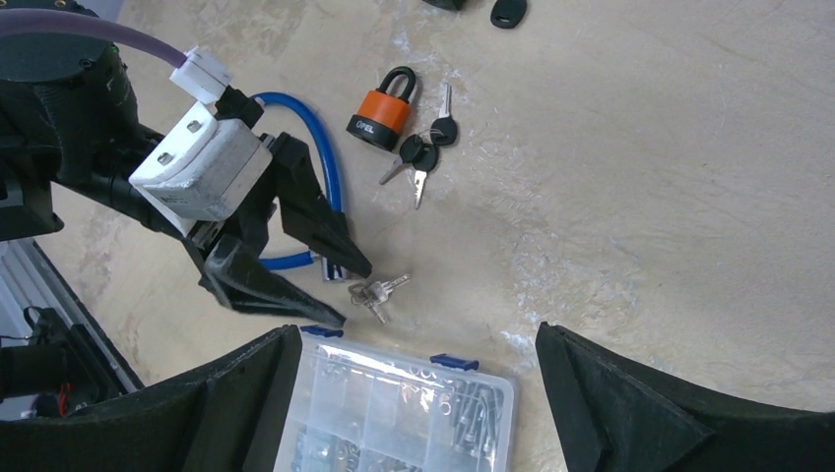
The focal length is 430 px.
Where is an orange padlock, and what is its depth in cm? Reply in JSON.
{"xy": [378, 122], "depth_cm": 35.7}
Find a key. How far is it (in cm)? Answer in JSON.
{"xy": [444, 138], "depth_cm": 34.6}
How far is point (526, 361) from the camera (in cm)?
29.8
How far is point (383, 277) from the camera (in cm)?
36.1
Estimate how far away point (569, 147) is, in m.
0.303
